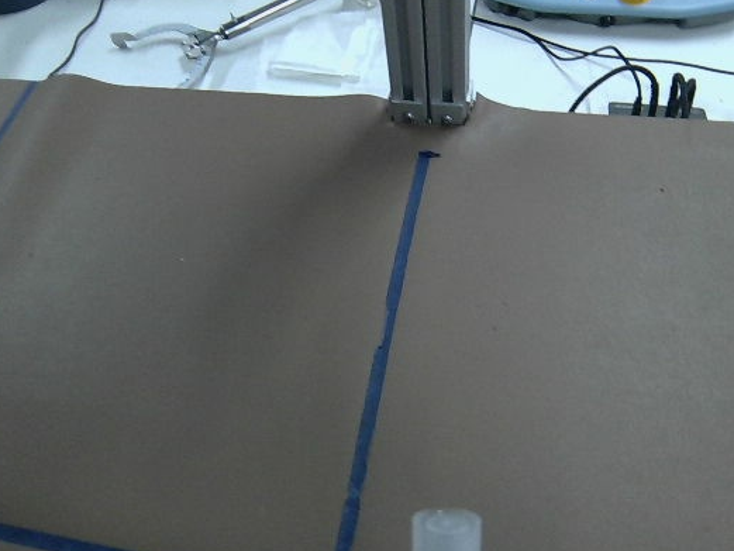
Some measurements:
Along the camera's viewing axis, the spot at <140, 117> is 24 inches out.
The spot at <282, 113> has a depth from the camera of 23 inches.
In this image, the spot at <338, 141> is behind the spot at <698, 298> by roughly 5 inches.
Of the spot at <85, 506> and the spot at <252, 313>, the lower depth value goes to the spot at <85, 506>.
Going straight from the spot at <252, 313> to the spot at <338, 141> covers 7 inches.
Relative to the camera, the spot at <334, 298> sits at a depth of 19 inches.
